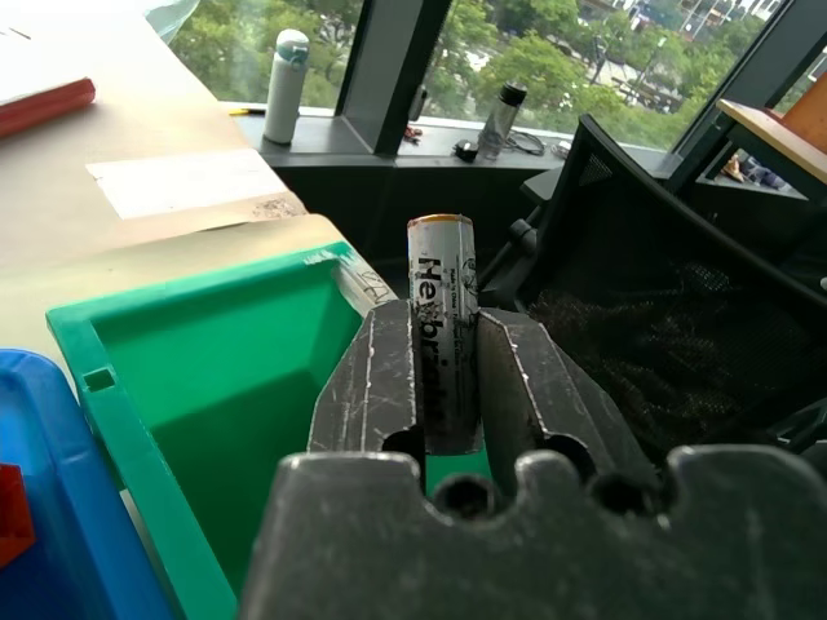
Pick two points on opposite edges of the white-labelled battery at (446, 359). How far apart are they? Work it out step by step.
Physical size ~ 4.6 cm
Opposite edges: (439, 214), (452, 455)
Size in pixels = sqrt((452 - 439)**2 + (455 - 214)**2) = 241 px
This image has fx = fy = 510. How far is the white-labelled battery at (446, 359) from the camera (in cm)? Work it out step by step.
Depth = focal length * physical size / size in pixels = 510 * 4.6 / 241 = 9.7 cm
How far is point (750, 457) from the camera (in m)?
0.061
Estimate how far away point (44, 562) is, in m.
0.168
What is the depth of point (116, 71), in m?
0.462
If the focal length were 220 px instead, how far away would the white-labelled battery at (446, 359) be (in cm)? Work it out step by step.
Depth = focal length * physical size / size in pixels = 220 * 4.6 / 241 = 4.2 cm
